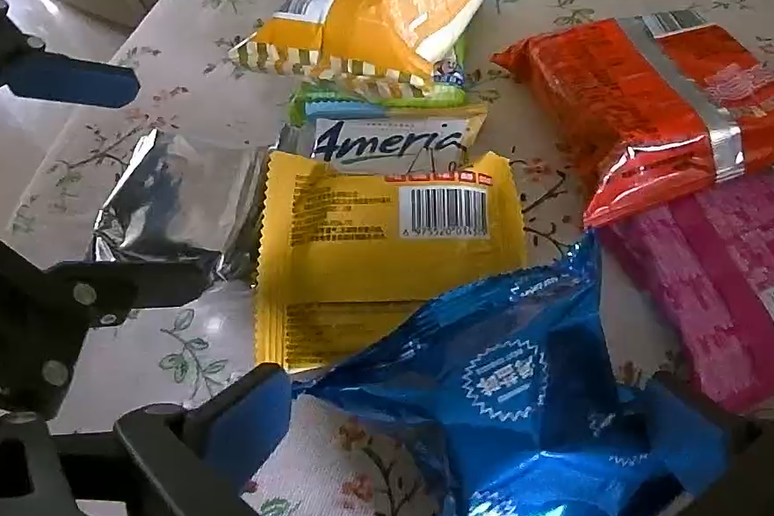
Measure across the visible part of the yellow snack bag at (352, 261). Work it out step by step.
Real size ≈ 8.2 cm
Endpoints: (258, 261), (524, 263)
Size in the image = √((524 − 258)² + (263 − 261)²) = 266 px
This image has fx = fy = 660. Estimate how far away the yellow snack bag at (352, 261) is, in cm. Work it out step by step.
Distance = focal length × real size ÷ size in the image = 660 × 8.2 ÷ 266 = 20.3 cm
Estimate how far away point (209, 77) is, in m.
0.292
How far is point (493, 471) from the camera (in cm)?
12.2
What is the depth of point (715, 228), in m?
0.197
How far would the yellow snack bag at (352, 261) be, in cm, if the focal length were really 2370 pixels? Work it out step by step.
Distance = focal length × real size ÷ size in the image = 2370 × 8.2 ÷ 266 = 73.1 cm
